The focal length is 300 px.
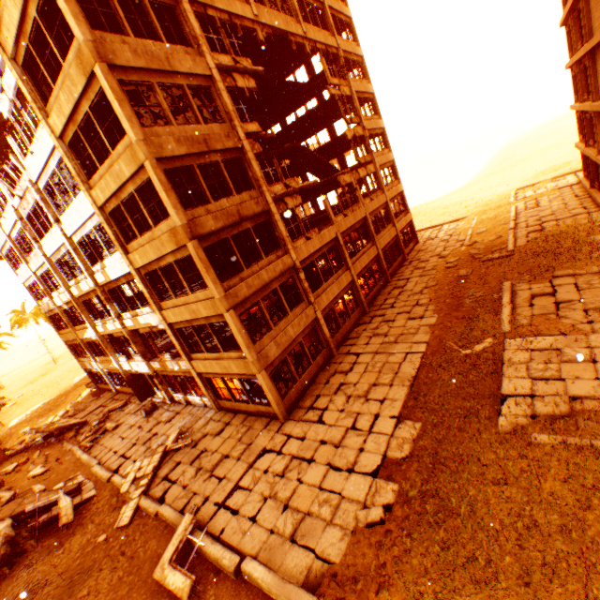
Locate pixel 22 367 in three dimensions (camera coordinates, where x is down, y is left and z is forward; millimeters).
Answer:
(17372, 72040, 77750)

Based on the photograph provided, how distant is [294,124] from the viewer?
2756 cm

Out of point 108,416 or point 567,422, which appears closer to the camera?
point 567,422

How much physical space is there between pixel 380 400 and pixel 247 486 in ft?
19.6

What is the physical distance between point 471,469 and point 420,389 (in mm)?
4280

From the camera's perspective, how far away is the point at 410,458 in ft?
30.9

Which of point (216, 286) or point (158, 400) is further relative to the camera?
point (158, 400)

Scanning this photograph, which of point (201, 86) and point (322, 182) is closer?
point (201, 86)

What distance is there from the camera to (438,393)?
37.3ft

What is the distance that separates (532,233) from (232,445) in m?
23.6

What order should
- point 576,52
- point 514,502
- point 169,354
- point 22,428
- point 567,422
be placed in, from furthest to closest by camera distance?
point 22,428, point 576,52, point 169,354, point 567,422, point 514,502

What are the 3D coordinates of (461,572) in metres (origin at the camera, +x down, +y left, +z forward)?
(5.36, -3.18, 5.90)

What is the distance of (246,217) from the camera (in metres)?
13.3

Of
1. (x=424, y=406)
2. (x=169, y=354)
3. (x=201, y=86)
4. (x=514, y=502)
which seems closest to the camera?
(x=514, y=502)

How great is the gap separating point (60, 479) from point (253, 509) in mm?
13830

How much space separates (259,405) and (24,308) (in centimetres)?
6031

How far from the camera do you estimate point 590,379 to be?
8.98m

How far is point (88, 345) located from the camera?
81.4 ft

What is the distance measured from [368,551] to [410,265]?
22037mm

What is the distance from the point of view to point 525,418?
8.71 m

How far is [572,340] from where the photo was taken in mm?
10617

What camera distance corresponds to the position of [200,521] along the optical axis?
10.4 meters

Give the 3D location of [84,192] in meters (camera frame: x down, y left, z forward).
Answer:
(-4.75, 9.52, 13.27)
